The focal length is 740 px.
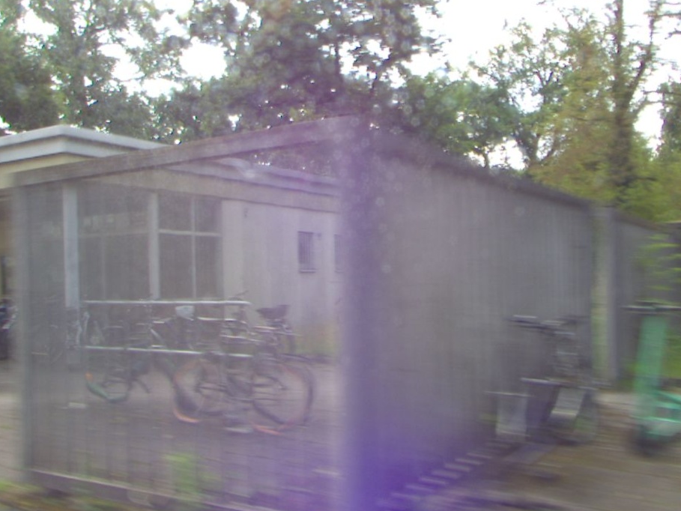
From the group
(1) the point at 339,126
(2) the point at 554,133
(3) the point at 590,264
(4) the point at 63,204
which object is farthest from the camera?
(2) the point at 554,133

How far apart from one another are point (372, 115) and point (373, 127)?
60mm

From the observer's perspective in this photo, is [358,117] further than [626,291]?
No

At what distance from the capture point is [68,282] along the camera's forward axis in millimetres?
4851

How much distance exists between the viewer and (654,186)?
28087 millimetres

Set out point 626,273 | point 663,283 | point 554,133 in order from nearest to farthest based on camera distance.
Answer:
point 626,273 → point 663,283 → point 554,133

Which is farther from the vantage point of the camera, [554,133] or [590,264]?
[554,133]

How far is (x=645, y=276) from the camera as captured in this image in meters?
10.8

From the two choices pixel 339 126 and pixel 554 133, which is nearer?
pixel 339 126

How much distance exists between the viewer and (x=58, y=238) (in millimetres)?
4869

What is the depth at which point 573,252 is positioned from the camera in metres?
7.48

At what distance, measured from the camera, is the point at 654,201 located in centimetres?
2529

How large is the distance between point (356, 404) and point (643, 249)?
4956 mm

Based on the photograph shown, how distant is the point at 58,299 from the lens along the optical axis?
4.81 meters

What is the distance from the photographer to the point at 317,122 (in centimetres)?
376

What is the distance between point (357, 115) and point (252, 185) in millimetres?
702

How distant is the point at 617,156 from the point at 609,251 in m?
19.7

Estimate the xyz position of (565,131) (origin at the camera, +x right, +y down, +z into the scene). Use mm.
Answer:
(7776, -4114, 25958)

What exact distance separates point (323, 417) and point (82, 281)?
10.9ft

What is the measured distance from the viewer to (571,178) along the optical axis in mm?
28244

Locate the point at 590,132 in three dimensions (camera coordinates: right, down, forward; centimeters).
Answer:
(903, -426, 2707)

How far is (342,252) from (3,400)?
21.6ft

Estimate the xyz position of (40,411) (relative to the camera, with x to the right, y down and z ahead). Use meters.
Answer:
(-2.12, 1.07, 5.10)
